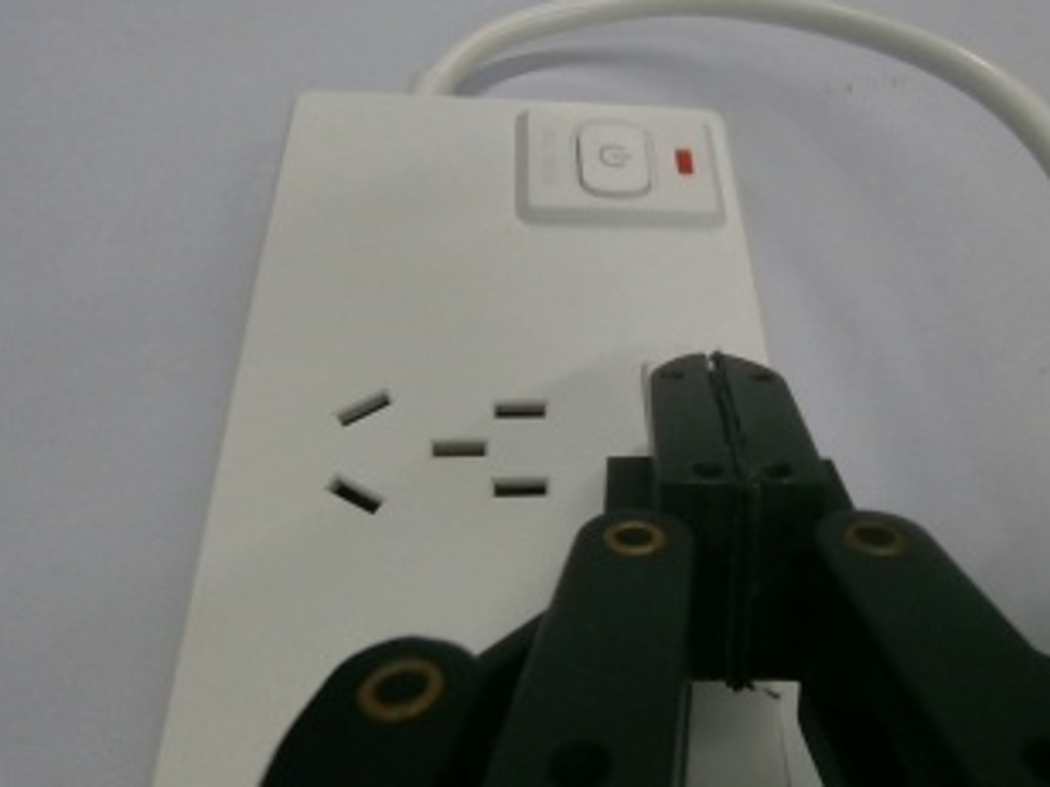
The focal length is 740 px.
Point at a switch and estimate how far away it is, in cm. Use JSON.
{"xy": [611, 141], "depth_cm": 14.0}
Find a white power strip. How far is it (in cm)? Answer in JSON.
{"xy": [506, 257], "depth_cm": 12.7}
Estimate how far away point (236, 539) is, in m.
0.10
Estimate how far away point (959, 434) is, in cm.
15.0
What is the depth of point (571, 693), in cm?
5.4
